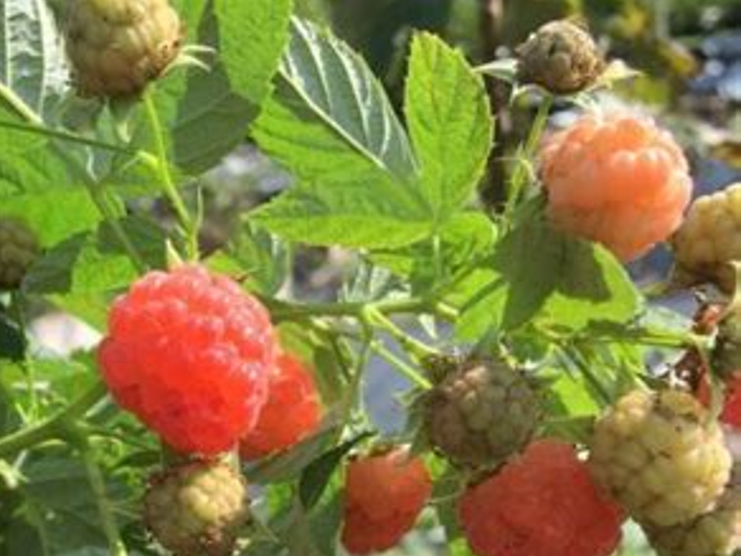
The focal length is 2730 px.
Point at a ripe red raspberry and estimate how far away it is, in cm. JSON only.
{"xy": [189, 359], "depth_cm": 30.8}
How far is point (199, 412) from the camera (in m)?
0.312
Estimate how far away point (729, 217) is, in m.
0.315
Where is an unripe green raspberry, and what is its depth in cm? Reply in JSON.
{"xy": [661, 458], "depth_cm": 30.8}
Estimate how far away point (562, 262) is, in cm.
31.8
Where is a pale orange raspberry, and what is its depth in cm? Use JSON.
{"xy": [615, 181], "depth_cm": 30.9}
